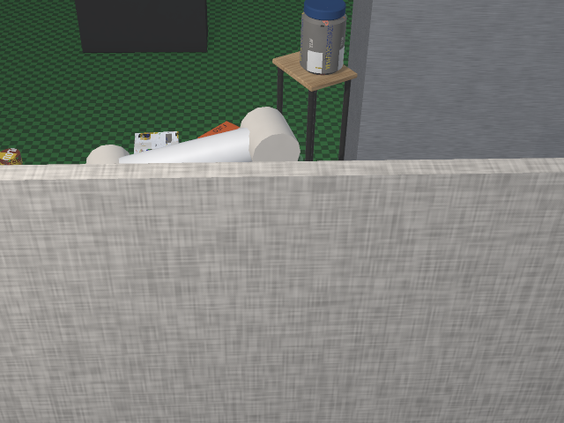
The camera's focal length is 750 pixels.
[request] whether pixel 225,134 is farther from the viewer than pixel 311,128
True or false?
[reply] False
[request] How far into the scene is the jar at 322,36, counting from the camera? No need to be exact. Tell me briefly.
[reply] The camera is separated from the jar at 322,36 by 106 cm.
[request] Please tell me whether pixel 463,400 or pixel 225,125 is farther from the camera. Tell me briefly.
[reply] Measured from the camera, the farther of pixel 463,400 and pixel 225,125 is pixel 225,125.
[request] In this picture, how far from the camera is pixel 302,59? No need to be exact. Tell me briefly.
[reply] Pixel 302,59 has a depth from the camera of 110 cm.
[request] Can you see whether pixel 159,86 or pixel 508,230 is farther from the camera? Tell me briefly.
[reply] Seen from the camera, of pixel 159,86 and pixel 508,230 the further one is pixel 159,86.
